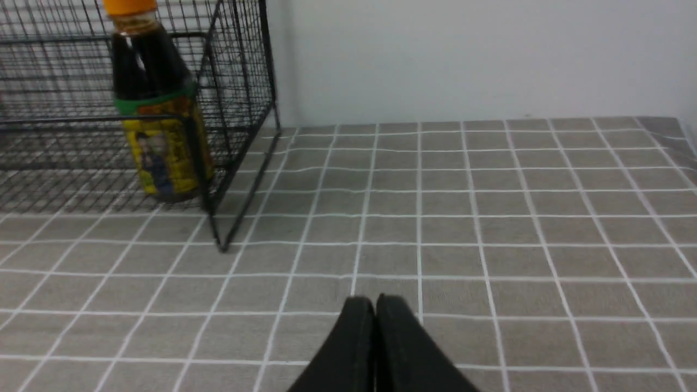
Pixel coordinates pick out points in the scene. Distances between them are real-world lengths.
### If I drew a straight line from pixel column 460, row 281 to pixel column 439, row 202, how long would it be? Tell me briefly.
Somewhere around 104 mm.

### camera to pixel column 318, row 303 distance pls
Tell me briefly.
Roughly 349 mm.

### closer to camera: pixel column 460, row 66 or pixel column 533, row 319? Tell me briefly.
Closer: pixel column 533, row 319

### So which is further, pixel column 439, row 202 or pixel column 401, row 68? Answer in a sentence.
I'd go with pixel column 401, row 68.

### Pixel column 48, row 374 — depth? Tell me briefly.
About 310 mm from the camera.

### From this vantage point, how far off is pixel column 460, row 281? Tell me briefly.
Looks like 360 mm.

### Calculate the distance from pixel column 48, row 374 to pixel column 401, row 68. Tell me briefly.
Approximately 430 mm.

